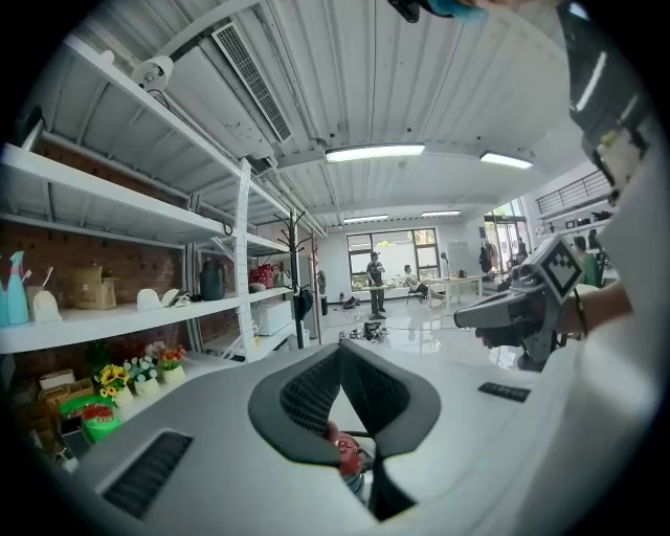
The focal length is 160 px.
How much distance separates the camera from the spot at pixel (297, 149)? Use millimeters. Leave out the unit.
1847
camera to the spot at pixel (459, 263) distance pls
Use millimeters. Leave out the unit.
4756
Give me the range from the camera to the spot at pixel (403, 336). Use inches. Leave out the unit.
92.6
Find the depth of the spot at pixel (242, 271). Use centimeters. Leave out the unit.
90.2
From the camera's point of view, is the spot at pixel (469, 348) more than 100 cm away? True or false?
true
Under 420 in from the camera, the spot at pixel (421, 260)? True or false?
true
